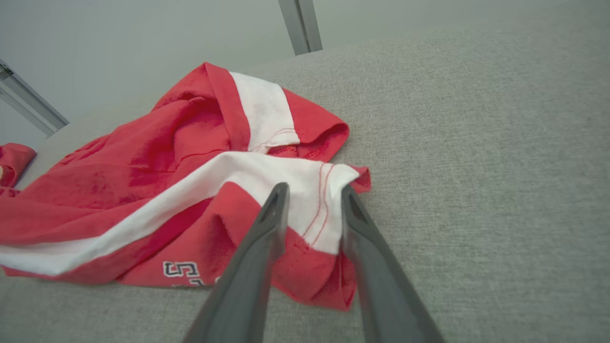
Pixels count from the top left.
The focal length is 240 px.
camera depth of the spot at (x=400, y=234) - 12 cm
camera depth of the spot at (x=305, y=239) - 11 cm
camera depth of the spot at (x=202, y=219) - 12 cm
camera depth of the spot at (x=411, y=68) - 21 cm
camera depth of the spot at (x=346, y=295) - 11 cm
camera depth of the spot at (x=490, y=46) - 21 cm
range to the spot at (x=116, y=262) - 14 cm
